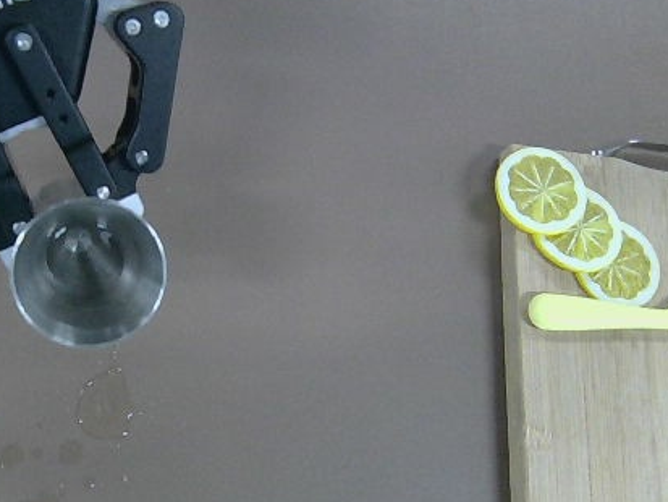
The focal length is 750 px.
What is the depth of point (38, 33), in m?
0.23
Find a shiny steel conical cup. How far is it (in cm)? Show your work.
Position in the image: (88, 271)
Endpoints: (12, 272), (165, 272)
Size in the image = 165 - 12 = 153 px
True size ≈ 4.6 cm
Distance = focal length × true size / size in the image = 750 × 4.6 / 153 = 22.5 cm
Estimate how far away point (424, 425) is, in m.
0.44
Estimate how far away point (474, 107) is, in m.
0.50
